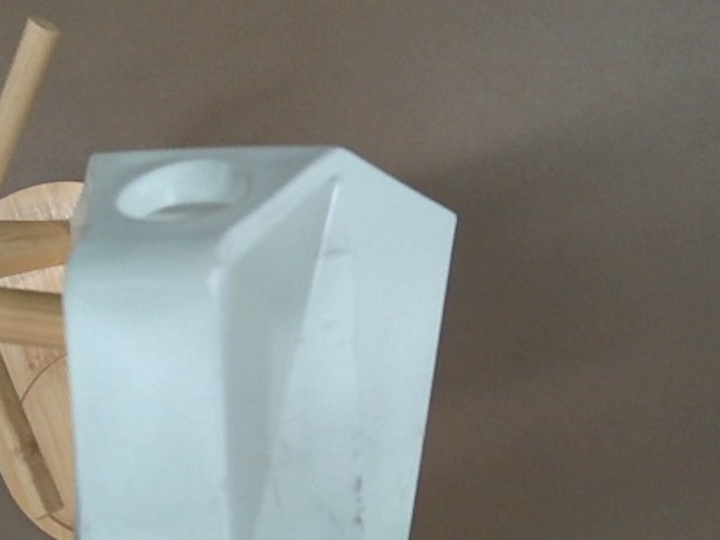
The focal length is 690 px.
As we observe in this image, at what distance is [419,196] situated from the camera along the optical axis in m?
0.12

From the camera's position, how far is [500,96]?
1.360 feet

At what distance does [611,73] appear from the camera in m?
0.43

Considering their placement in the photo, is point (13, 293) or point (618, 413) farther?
point (618, 413)

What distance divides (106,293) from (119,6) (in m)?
0.34

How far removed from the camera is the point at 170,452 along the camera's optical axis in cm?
9.1

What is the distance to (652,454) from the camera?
17.54 inches

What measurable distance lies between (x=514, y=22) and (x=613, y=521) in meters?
0.31

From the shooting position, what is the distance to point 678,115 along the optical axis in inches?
17.15

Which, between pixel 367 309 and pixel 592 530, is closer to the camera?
pixel 367 309

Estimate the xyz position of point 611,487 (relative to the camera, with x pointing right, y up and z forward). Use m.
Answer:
(0.160, -0.140, 0.442)

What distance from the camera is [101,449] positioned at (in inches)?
3.53

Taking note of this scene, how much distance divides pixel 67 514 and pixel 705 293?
1.340 ft

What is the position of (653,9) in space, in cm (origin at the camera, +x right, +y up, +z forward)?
(16.7, 14.8, 42.9)

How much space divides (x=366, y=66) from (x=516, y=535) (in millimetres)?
300

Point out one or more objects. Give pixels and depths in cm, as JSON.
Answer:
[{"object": "cup", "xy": [246, 456], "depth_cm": 9.9}]

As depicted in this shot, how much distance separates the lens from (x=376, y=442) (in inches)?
4.83

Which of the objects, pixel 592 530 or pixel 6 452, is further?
pixel 592 530
